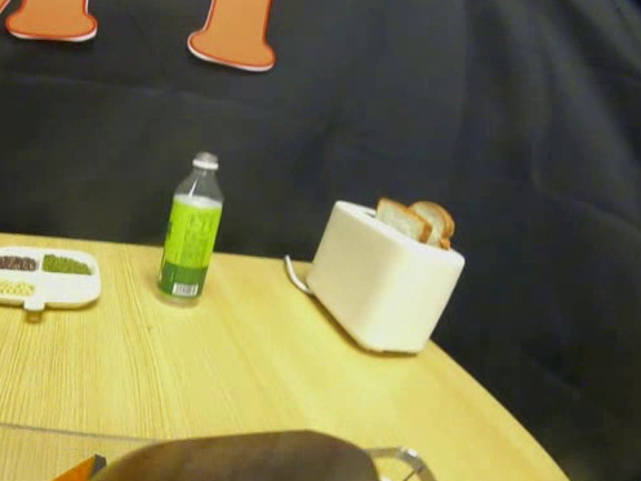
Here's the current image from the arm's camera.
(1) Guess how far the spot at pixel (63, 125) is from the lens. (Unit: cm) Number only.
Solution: 55.7
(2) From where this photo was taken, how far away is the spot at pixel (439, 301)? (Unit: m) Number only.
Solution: 0.525
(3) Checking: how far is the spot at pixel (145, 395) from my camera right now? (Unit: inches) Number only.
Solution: 11.7
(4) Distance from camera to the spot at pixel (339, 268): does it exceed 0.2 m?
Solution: Yes
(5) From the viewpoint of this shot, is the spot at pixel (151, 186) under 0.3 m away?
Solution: No
